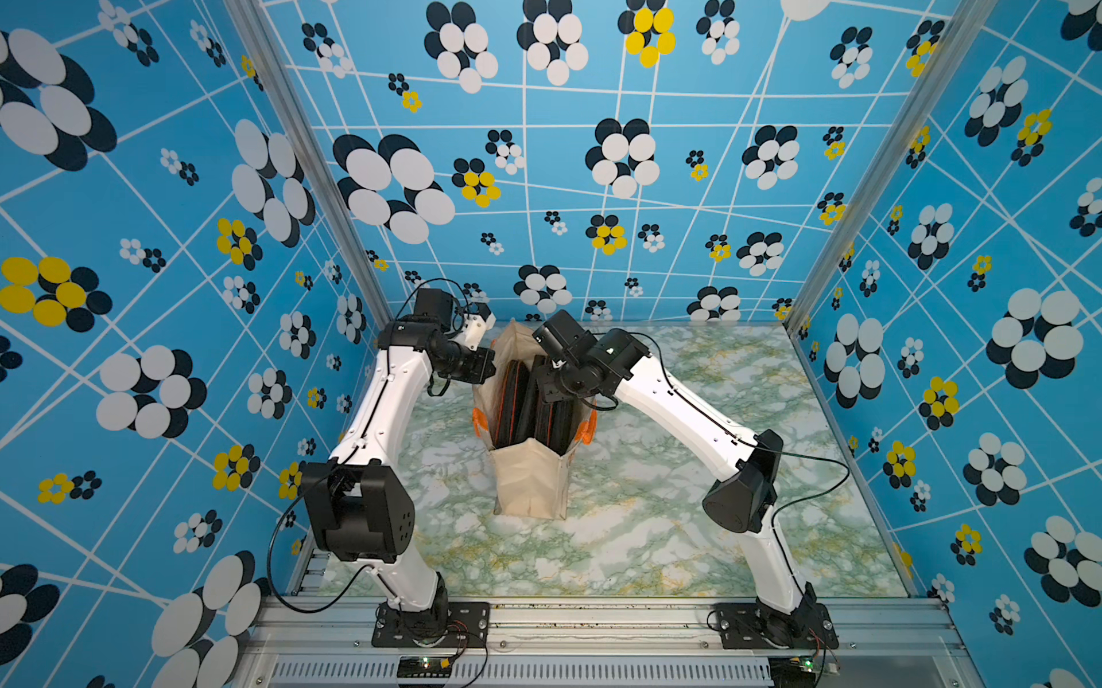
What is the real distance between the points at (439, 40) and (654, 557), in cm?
103.6
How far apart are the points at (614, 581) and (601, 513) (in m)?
0.129
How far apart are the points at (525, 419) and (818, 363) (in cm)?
83.5
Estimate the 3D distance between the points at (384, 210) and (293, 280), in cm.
26.3
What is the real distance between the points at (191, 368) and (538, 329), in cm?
51.3
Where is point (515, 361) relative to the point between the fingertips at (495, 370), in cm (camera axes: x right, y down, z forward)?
3.2, -1.8, 8.2
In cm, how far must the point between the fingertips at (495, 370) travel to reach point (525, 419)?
11.5
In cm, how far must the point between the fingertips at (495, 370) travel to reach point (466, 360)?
12.3
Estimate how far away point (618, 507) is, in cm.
89.4
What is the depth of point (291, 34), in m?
0.735
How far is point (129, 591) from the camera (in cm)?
53.9
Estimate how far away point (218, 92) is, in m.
0.656
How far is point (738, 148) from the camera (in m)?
0.889
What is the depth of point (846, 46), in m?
0.751
